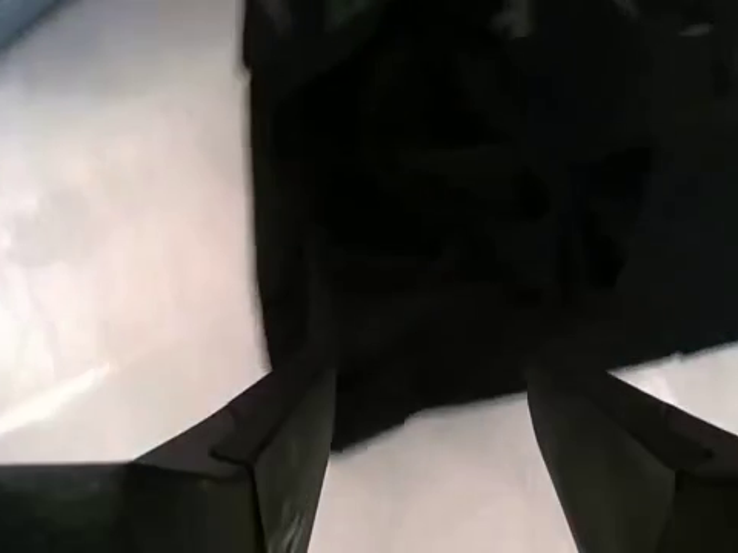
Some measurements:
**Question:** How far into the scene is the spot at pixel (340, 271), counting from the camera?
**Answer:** 18.0 cm

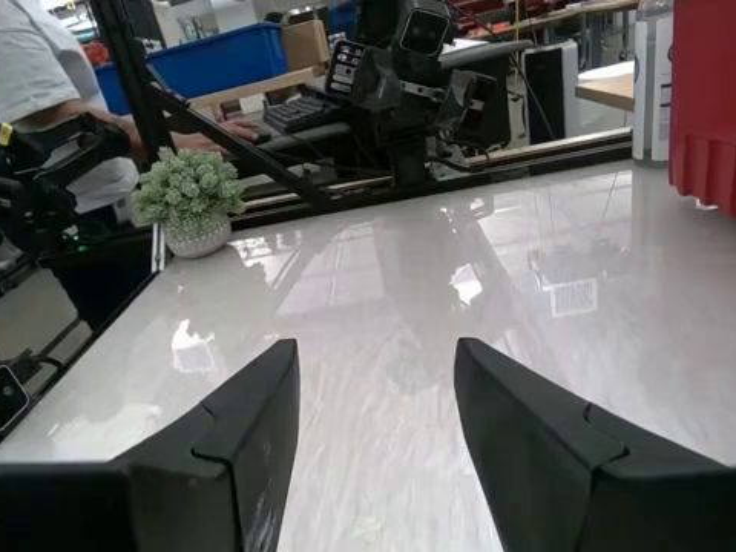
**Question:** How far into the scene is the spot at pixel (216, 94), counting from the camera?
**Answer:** 242.7 cm

